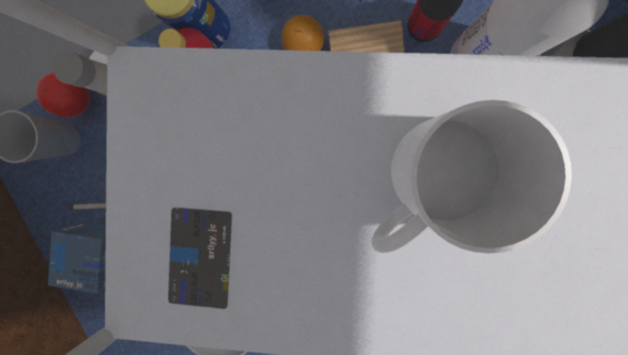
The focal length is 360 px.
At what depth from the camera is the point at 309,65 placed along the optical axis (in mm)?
291

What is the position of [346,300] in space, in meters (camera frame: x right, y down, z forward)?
(0.028, 0.104, 0.300)

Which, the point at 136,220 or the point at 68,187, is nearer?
the point at 136,220

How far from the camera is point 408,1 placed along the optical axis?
1.927ft

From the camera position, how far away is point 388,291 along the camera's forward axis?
0.973 ft

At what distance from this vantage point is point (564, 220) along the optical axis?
28.0 cm

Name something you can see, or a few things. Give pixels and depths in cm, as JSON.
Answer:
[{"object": "block", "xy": [369, 38], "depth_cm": 54.9}, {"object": "card", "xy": [199, 257], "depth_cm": 30.9}, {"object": "cup", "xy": [24, 137], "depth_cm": 60.8}, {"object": "mug", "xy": [478, 179], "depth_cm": 28.0}]

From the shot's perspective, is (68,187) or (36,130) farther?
(68,187)

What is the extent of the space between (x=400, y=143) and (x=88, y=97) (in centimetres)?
58.5

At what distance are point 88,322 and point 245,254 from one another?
0.564 m

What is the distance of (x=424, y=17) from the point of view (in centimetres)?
50.1

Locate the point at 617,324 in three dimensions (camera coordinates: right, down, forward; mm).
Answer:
(240, 117, 282)

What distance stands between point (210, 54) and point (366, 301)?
24.5 cm

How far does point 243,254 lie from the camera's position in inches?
12.05

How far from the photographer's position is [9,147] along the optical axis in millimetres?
581

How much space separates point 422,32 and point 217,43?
0.334m

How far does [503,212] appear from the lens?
24.4cm

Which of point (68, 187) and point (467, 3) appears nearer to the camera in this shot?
point (467, 3)
